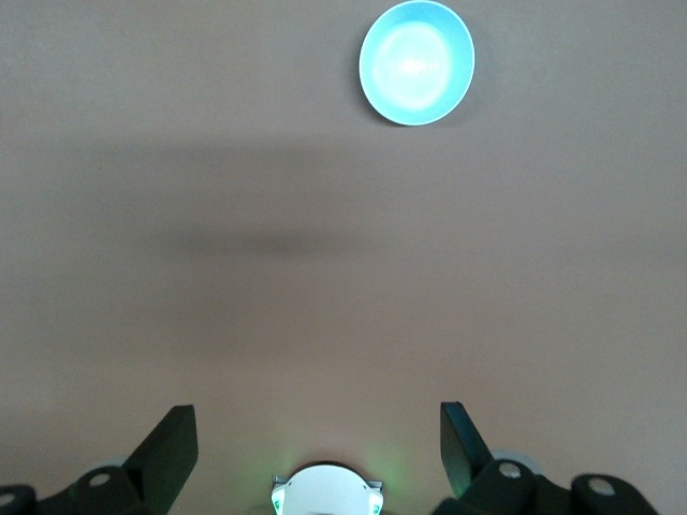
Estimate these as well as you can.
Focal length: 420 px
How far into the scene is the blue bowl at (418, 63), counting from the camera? Estimated at 47.0 centimetres.
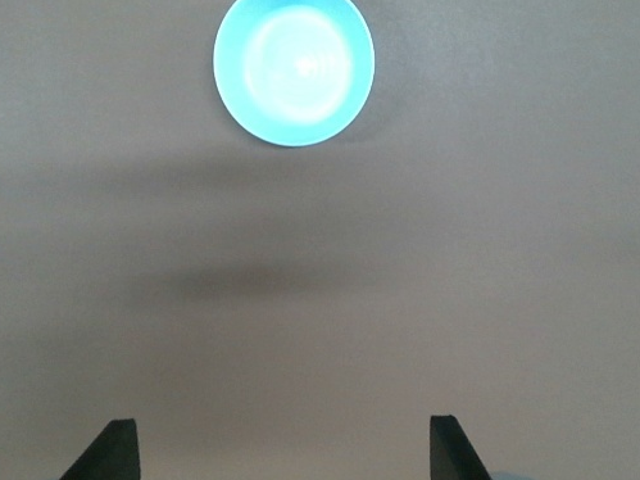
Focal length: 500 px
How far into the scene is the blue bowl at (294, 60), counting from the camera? Estimated at 41.1 centimetres.
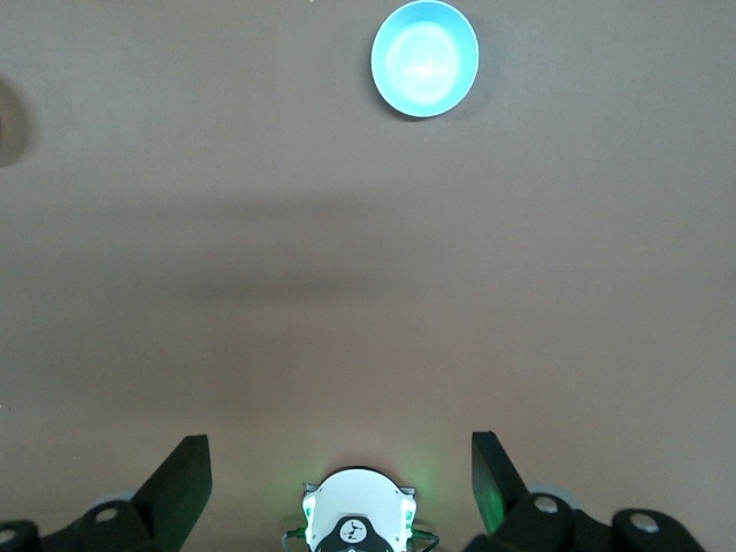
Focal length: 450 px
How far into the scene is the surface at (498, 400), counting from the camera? Estimated at 68.6 centimetres.
